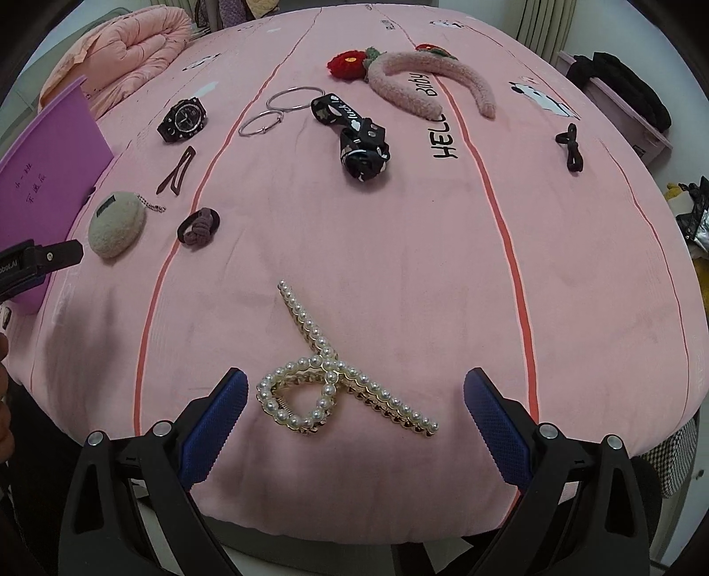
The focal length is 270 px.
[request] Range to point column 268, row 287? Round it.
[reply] 16 cm
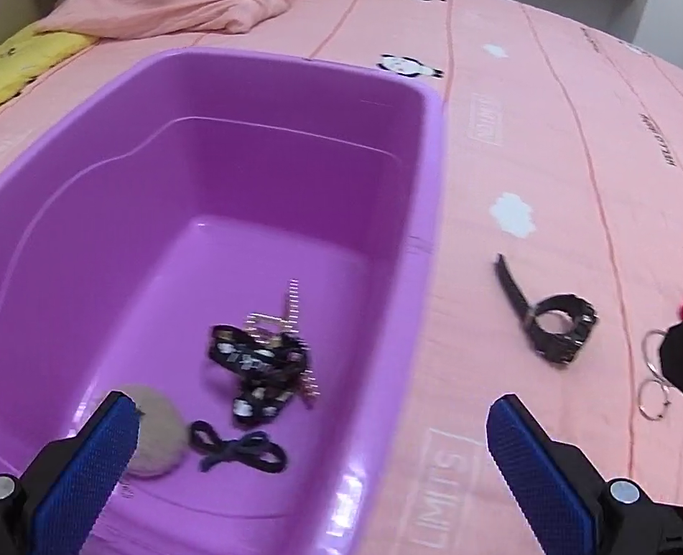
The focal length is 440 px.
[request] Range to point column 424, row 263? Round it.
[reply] 19 cm
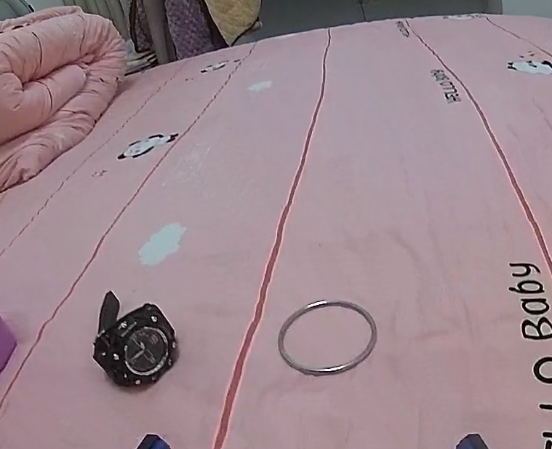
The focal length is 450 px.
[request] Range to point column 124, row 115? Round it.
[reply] 117 cm
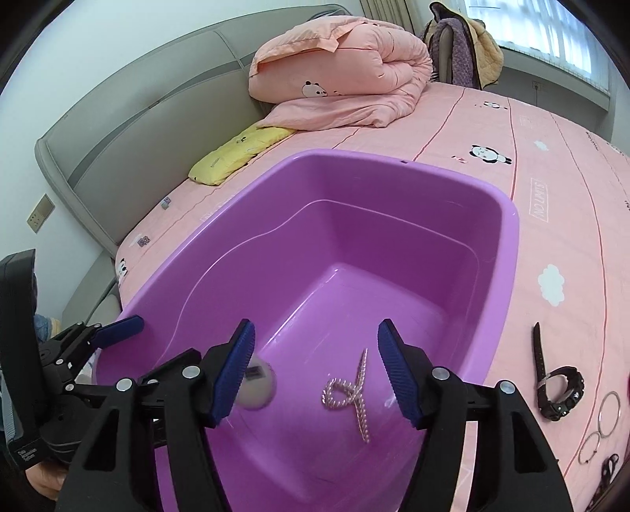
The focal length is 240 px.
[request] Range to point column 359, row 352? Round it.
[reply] 29 cm
